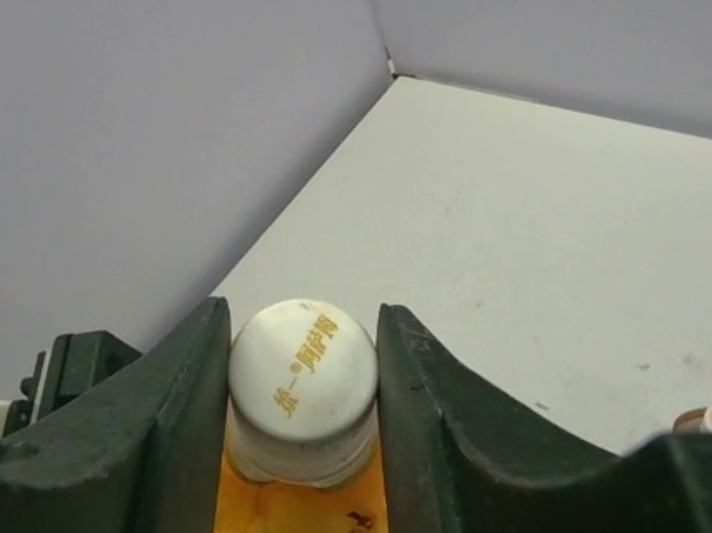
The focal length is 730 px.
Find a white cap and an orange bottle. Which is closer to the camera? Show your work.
White cap: at (304, 350), depth ≈ 13.3 cm
Orange bottle: at (299, 517), depth ≈ 15.6 cm
Depths: 13.3 < 15.6
Closer: white cap
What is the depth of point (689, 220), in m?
0.70
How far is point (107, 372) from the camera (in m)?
0.22
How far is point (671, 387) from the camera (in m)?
0.60
